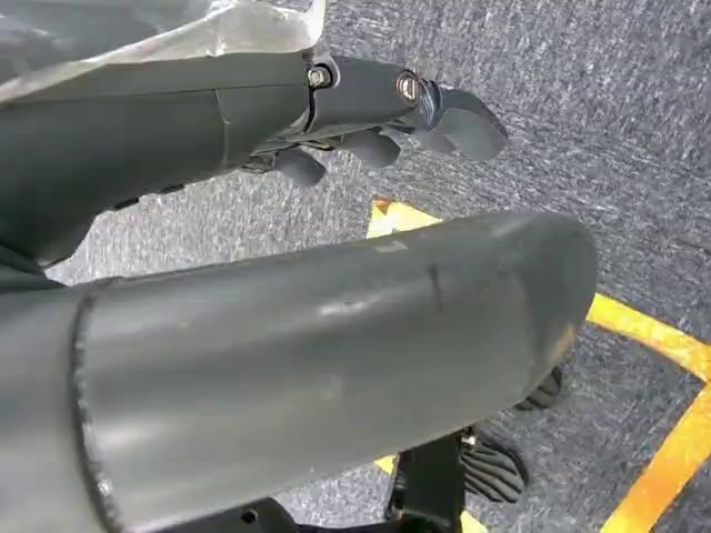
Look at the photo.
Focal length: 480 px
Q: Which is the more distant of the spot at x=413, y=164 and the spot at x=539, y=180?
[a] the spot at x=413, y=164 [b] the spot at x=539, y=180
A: a
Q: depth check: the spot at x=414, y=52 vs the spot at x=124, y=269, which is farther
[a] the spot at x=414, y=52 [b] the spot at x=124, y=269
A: b
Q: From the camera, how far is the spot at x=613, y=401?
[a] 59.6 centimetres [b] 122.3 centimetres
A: a
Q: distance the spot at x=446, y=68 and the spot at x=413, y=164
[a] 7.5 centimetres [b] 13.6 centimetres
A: b
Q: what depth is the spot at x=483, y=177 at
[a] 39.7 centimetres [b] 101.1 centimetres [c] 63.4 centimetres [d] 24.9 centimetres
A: c
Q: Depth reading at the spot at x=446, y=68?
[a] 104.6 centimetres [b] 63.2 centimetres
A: b
